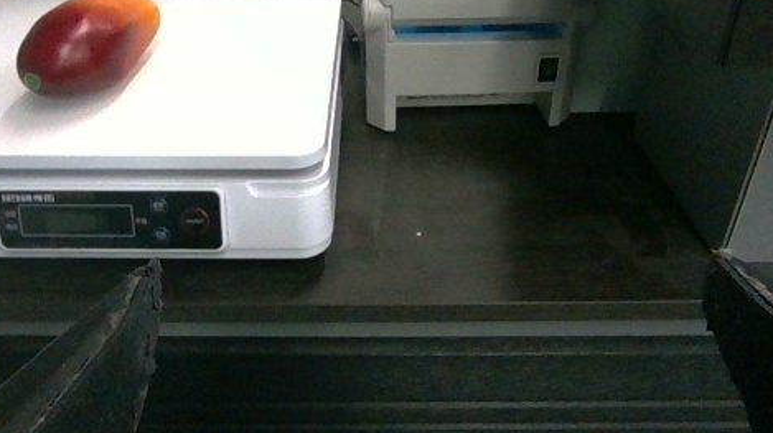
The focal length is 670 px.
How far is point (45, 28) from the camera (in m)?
0.398
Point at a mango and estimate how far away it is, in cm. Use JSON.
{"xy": [89, 41], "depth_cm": 39.9}
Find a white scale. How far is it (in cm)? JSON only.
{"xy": [231, 185], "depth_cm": 37.6}
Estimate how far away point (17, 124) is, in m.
0.395
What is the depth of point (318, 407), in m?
0.427
